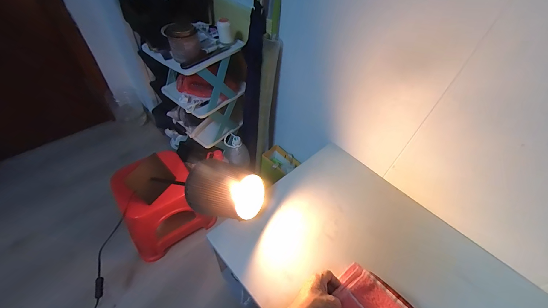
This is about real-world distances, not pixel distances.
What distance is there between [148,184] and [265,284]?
0.505 meters

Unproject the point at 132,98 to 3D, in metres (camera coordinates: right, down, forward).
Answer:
(-0.733, -0.288, 1.205)

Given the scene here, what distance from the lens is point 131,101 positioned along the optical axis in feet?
4.005

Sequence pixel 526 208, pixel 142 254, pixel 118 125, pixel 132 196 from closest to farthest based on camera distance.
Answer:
pixel 526 208, pixel 132 196, pixel 142 254, pixel 118 125

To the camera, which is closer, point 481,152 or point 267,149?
point 481,152

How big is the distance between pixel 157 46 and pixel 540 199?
103.6 cm

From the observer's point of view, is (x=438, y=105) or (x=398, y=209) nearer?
(x=438, y=105)

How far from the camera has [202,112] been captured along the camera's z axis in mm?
800

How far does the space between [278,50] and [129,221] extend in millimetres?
727

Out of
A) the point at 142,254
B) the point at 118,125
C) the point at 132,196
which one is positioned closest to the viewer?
the point at 132,196

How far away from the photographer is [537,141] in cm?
46.3

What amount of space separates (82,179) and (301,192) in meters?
1.178

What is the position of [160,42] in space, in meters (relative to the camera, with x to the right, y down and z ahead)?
(-0.356, -0.352, 0.728)

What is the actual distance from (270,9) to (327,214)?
24.66 inches

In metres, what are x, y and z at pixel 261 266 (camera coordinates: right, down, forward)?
(-0.028, 0.247, 0.510)

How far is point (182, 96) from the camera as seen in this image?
80.6 cm

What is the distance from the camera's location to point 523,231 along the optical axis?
50.4 centimetres

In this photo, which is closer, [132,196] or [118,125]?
[132,196]

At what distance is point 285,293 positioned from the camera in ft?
1.595

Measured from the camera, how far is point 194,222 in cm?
89.9

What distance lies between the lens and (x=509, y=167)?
50.0 cm

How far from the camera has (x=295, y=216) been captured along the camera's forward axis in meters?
0.602

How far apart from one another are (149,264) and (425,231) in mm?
911
